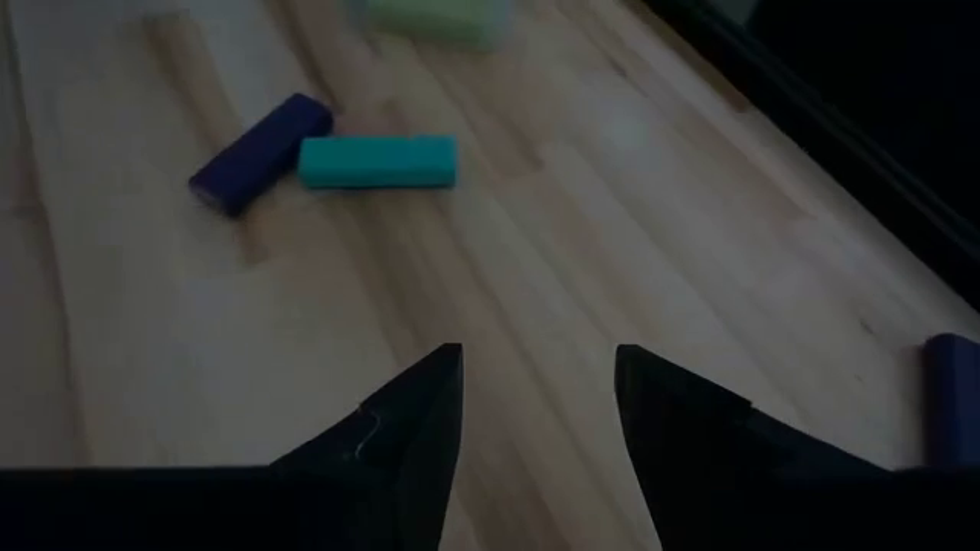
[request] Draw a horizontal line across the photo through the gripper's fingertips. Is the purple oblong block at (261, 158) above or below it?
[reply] In the photo, the purple oblong block at (261, 158) is above the gripper's fingertips.
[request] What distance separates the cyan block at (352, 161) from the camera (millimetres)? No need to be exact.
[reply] The camera is 242 mm from the cyan block at (352, 161).
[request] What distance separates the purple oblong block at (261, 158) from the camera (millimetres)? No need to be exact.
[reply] The camera is 238 mm from the purple oblong block at (261, 158).
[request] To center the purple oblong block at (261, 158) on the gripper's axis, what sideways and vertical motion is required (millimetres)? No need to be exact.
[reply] Aligning the claw with the purple oblong block at (261, 158) in gripper coordinates takes 123 mm to the left and 27 mm up.
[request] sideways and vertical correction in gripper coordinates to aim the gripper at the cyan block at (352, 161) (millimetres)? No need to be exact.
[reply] The in-plane displacement from the gripper axis to the cyan block at (352, 161) amounts to 79 mm to the left and 25 mm up.
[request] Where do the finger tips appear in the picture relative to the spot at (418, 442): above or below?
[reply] The finger tips appear above the spot at (418, 442) in the picture.
